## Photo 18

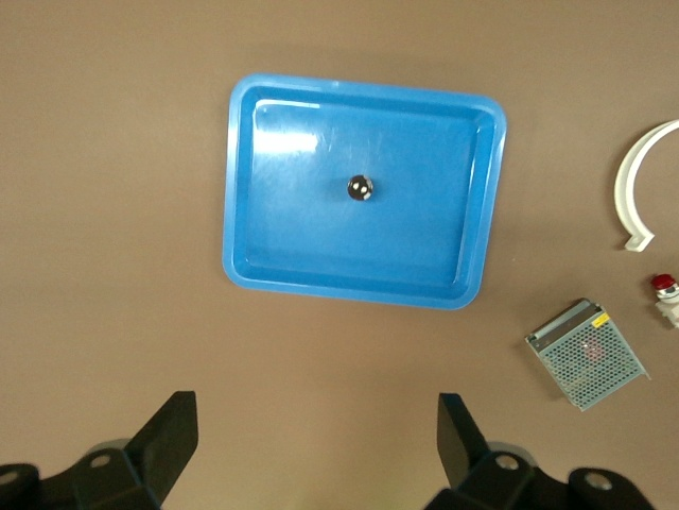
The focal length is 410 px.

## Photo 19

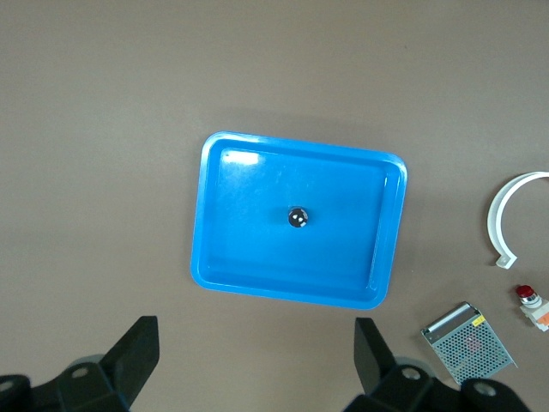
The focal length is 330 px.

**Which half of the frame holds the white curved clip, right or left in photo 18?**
Right.

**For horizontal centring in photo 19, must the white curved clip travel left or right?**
Left.

